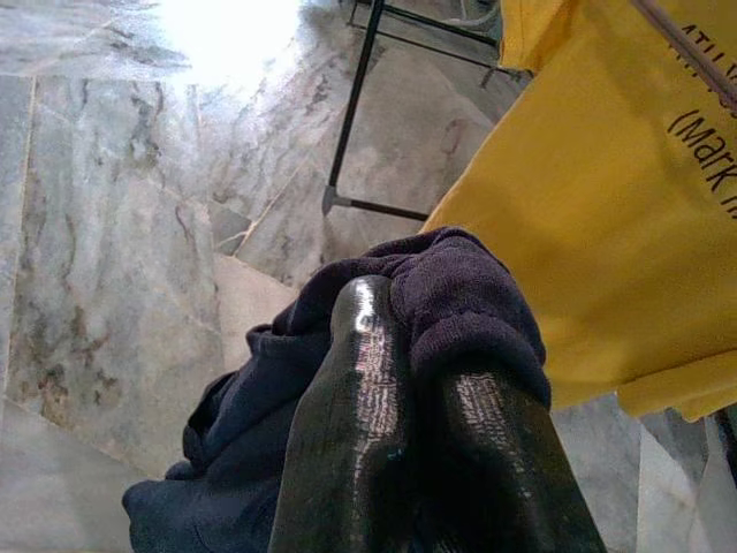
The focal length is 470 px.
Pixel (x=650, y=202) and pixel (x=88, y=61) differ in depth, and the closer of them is pixel (x=650, y=202).
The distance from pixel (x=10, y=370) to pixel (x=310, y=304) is 76.4 centimetres.
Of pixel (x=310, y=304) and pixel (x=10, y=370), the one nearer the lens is pixel (x=310, y=304).
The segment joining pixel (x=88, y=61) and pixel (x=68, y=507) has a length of 86.5 centimetres.
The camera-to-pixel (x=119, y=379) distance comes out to 71.5 centimetres.
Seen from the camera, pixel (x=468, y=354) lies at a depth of 6.3 centimetres.
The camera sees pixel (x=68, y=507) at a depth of 62.1 centimetres.
